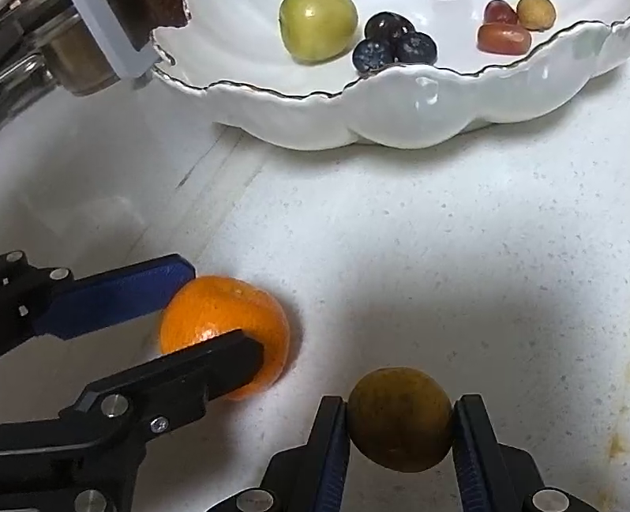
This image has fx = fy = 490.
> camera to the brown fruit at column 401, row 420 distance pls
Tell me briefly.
10.5 centimeters, roughly.
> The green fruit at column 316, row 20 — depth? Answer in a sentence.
It's about 25.6 centimeters away.
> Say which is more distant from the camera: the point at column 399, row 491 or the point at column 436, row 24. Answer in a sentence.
The point at column 436, row 24 is farther.
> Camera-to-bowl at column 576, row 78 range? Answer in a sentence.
That's 15.2 centimeters.
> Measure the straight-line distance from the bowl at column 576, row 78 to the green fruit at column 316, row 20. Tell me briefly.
Looks like 15.7 centimeters.
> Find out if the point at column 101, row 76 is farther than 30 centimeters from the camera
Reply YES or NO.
YES.
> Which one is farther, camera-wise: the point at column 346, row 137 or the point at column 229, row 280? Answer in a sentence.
The point at column 346, row 137 is farther.
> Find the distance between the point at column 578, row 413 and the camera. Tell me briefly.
12.6 centimeters, roughly.
